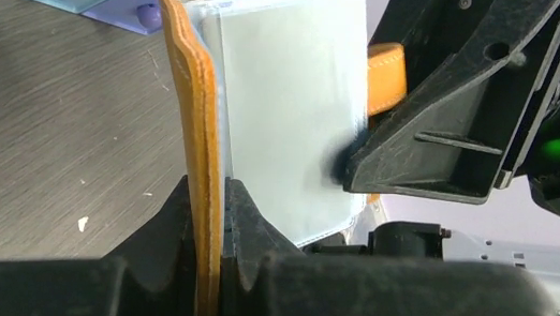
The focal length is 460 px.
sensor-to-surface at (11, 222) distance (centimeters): 24.7
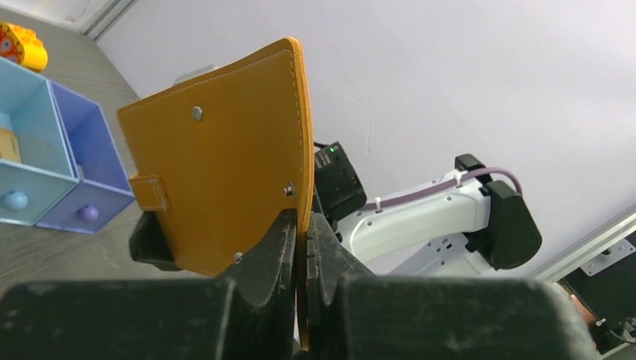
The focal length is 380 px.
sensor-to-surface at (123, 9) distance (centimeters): 80.5
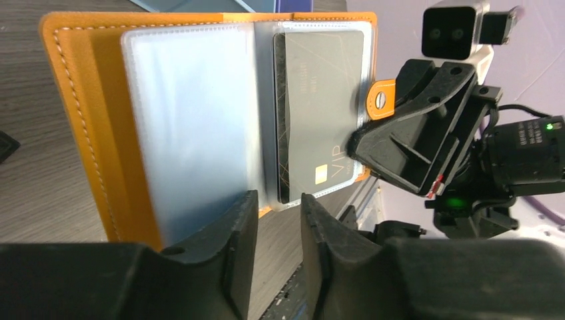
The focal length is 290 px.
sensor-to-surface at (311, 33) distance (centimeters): 13.3
